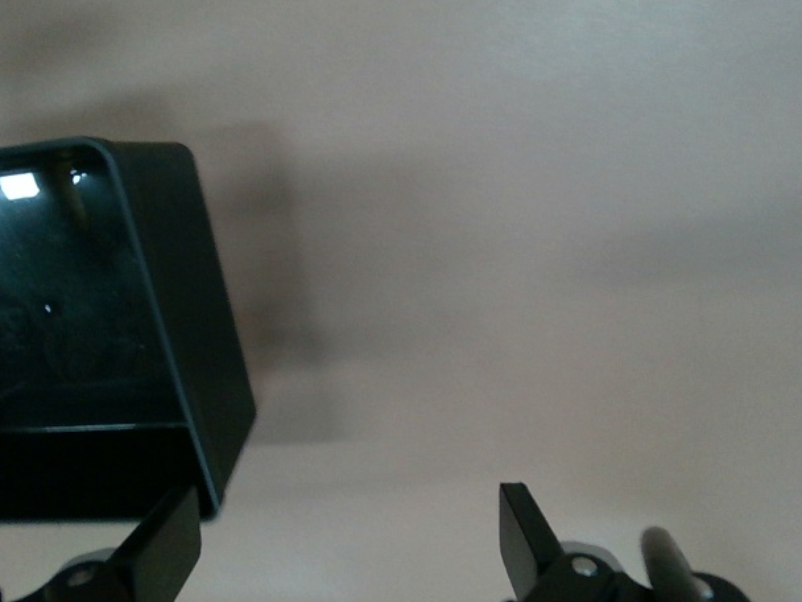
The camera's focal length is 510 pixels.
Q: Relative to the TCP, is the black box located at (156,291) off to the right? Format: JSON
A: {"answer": false}
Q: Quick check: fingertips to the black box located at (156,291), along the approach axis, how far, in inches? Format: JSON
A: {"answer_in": 3.9}
